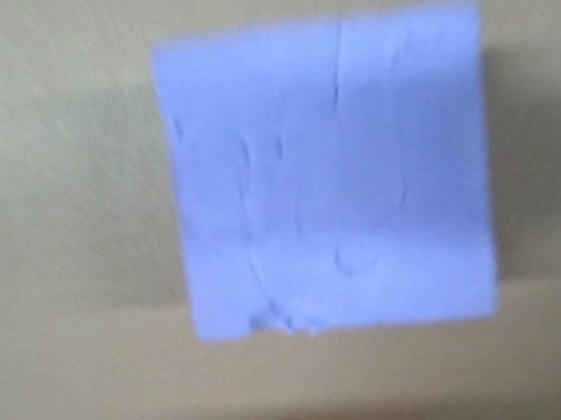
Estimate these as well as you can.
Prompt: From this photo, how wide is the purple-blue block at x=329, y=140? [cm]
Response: About 6 cm

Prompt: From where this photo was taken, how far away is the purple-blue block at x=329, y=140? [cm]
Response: About 14 cm

